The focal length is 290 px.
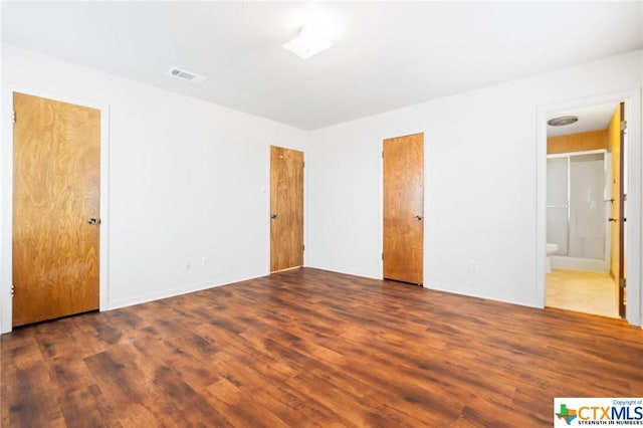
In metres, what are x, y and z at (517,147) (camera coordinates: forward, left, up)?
(3.35, -2.29, 0.78)

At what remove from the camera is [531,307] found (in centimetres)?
318

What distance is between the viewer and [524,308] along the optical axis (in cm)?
315

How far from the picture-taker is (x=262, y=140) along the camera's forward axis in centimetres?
479

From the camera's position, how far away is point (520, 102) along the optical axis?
3.31 meters

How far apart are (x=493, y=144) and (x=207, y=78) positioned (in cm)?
350

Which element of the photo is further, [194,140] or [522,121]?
[194,140]

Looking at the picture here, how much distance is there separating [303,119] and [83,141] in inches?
117

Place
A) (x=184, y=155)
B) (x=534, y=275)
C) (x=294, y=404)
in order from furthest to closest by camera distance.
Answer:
(x=184, y=155)
(x=534, y=275)
(x=294, y=404)

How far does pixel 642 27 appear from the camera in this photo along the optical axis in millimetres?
2332

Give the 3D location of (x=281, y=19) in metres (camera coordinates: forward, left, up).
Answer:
(2.23, 0.31, 1.51)

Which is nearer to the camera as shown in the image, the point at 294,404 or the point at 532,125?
the point at 294,404

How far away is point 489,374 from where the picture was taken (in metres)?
1.90

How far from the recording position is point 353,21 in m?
2.26

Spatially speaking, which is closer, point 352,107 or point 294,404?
point 294,404

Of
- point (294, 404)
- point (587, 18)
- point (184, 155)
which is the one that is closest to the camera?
point (294, 404)

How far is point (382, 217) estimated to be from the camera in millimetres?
4586

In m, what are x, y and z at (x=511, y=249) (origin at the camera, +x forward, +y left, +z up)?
(3.39, -2.25, -0.42)

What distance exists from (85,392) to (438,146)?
428 cm

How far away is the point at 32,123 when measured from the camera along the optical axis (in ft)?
8.91

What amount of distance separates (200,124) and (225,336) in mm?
2850

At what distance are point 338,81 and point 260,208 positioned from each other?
2.35 m

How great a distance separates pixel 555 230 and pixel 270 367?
6321 mm
